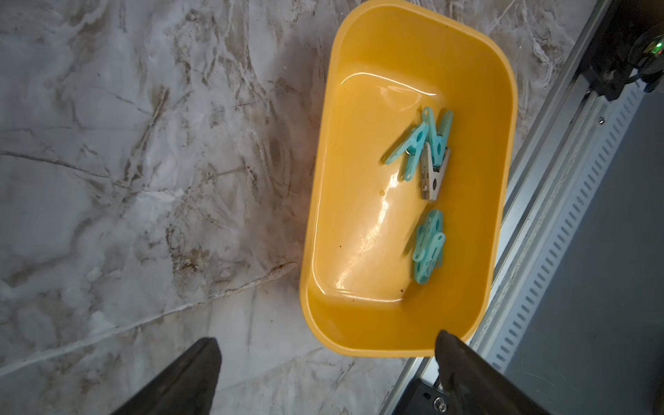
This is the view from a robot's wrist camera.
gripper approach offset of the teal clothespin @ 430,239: 14.1 centimetres
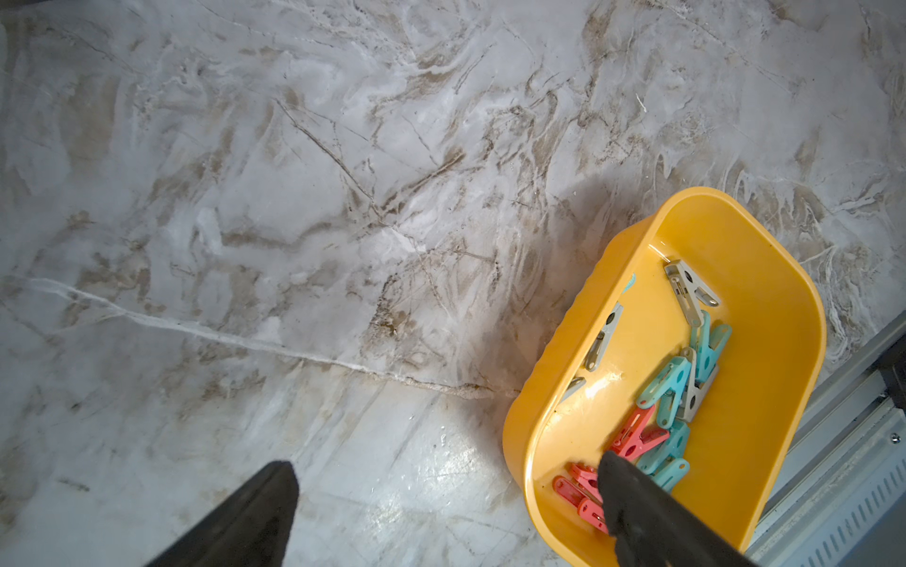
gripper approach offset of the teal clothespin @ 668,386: 13.5 centimetres
